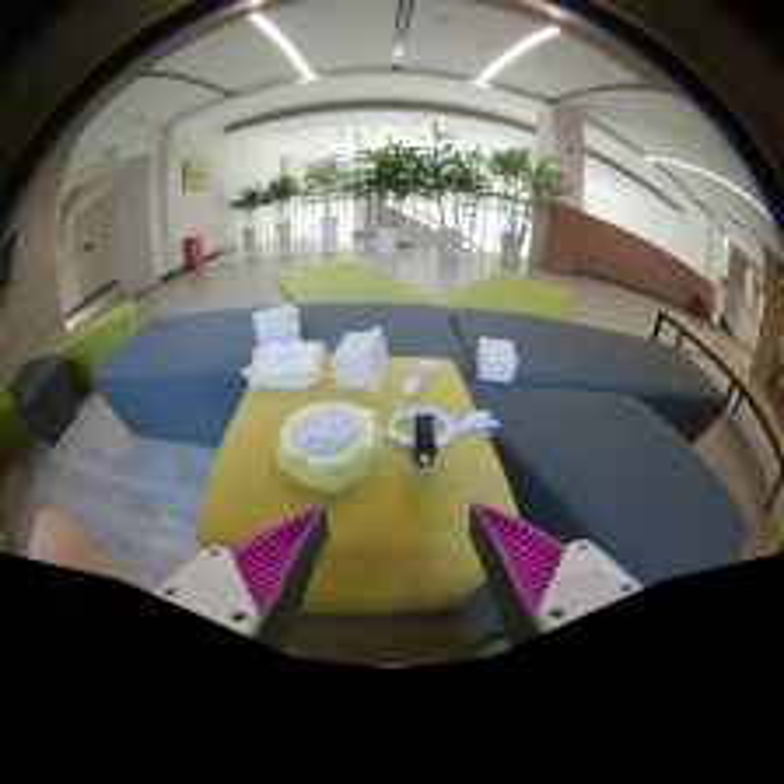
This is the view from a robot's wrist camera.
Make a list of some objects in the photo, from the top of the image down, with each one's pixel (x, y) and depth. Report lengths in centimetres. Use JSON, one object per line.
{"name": "green potted plant", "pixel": [390, 176], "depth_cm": 314.6}
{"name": "green potted plant", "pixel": [453, 176], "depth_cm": 314.4}
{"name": "green potted plant", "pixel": [327, 180], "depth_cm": 465.9}
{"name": "green potted plant", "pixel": [526, 183], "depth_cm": 325.8}
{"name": "green potted plant", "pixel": [281, 190], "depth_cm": 465.0}
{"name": "green potted plant", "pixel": [250, 197], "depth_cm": 464.7}
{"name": "red fire extinguisher box", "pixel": [194, 250], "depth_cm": 385.1}
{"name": "white box", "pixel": [267, 316], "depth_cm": 68.4}
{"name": "white tissue pack", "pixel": [271, 323], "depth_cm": 68.4}
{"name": "white box", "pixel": [264, 334], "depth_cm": 68.8}
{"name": "dark gray sofa", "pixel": [551, 351], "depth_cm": 79.0}
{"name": "white box", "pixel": [362, 358], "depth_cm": 50.2}
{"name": "white box", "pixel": [495, 362], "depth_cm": 64.3}
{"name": "white tissue pack", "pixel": [288, 365], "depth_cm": 53.4}
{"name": "white tube", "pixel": [425, 369], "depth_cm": 56.6}
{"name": "dark gray sofa", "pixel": [173, 379], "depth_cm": 69.4}
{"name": "white coiled cable", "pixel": [481, 421], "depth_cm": 45.5}
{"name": "yellow round container", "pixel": [327, 446], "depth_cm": 36.3}

